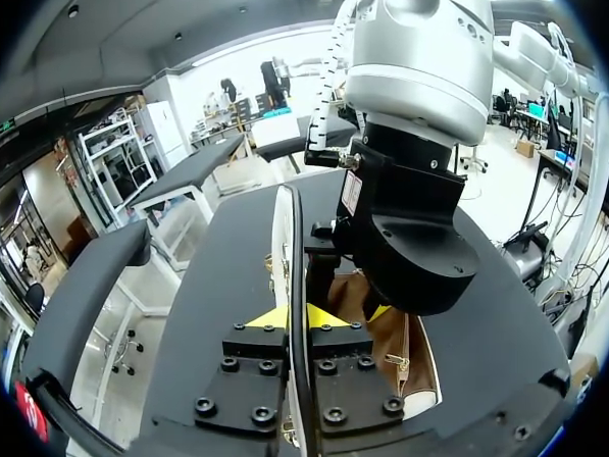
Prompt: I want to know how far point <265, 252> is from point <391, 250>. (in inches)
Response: 16 in

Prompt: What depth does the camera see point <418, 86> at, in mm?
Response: 80 mm

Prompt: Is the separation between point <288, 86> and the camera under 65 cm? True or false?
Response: false

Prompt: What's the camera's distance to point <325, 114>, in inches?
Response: 4 in

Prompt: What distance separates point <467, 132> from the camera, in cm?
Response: 9 cm

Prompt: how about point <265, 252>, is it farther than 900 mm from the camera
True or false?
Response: false

